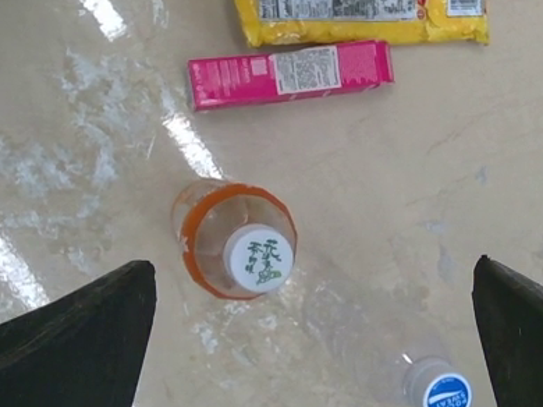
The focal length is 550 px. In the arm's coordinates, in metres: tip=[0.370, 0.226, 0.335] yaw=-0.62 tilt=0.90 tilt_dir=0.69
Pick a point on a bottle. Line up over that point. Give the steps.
Bottle: pixel (237, 234)
Where the gripper would land: (243, 238)
Gap right in the image ~ -0.001 m
Gap up in the image ~ 0.000 m
Image right, in the arm's axes = (cos(yaw), sin(yaw)) = (cos(-0.62), sin(-0.62)) = (0.814, -0.581)
Image up, in the arm's axes = (-sin(yaw), cos(yaw)) = (0.581, 0.814)
Move = gap right * image right + gap up * image up = -0.001 * (0.814, -0.581) + 0.000 * (0.581, 0.814) = (-0.001, 0.001) m
Goal = tip + move = (0.370, 0.226) + (-0.001, 0.001) = (0.369, 0.227) m
Length of the move = sqrt((-0.001)**2 + 0.001**2) = 0.001 m
Lined up before the move (within 0.02 m)? 0.001 < 0.02, so yes
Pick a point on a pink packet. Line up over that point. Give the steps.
Pink packet: pixel (348, 67)
Where the gripper would land: (243, 238)
Gap right in the image ~ 0.121 m
Gap up in the image ~ 0.123 m
Image right, in the arm's axes = (cos(yaw), sin(yaw)) = (cos(-0.62), sin(-0.62)) = (0.814, -0.581)
Image up, in the arm's axes = (-sin(yaw), cos(yaw)) = (0.581, 0.814)
Move = gap right * image right + gap up * image up = 0.121 * (0.814, -0.581) + 0.123 * (0.581, 0.814) = (0.170, 0.030) m
Goal = tip + move = (0.370, 0.226) + (0.170, 0.030) = (0.540, 0.256) m
Length of the move = sqrt(0.170**2 + 0.030**2) = 0.173 m
Lined up before the move (within 0.02 m)? 0.173 >= 0.02, so no
